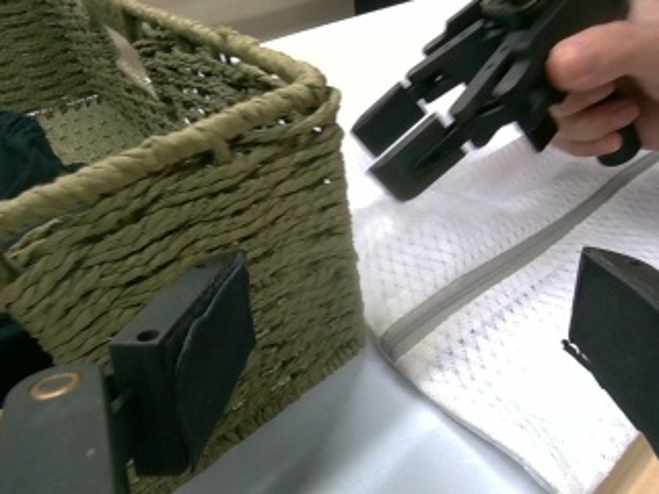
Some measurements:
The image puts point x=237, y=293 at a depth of 3.5 inches.
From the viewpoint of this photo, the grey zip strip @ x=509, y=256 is 8.8 inches away.
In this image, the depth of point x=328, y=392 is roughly 7.3 inches.
